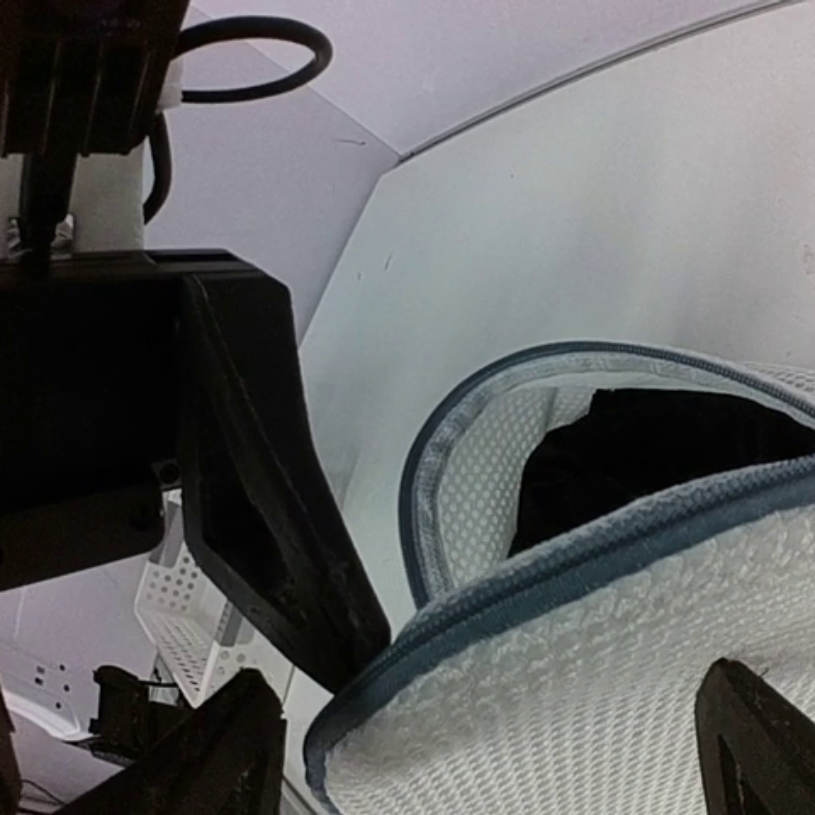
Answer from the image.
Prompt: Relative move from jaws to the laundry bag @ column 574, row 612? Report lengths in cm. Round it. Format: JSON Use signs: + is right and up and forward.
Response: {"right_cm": 1, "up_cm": 3, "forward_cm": -1}

